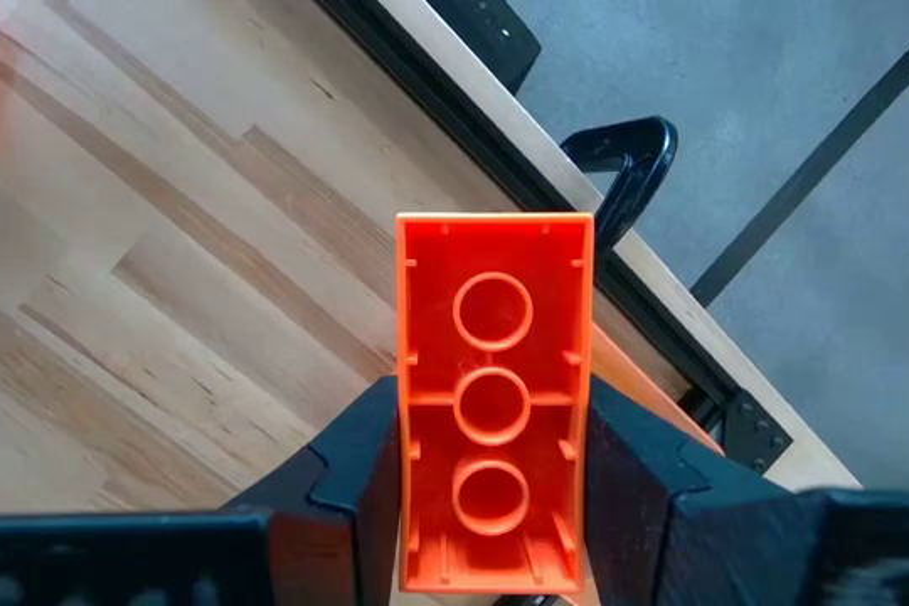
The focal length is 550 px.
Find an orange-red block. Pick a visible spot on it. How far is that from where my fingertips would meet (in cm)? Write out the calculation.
Where the fingertips would meet: at (482, 396), depth ≈ 10.9 cm
Orange-red block: at (494, 270), depth ≈ 9.1 cm
Forward = object depth - fingertip depth = 9.1 - 10.9 = -1.8 cm
Right of the fingertips ≈ 0.0 cm
Down from the fingertips ≈ -2.4 cm
Distance = √(forward² + right² + down²) = √((-1.8)² + 0.0² + (-2.4)²) = 3.0 cm
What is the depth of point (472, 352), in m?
0.091
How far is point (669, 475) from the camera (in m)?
0.066
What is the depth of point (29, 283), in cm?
29.5
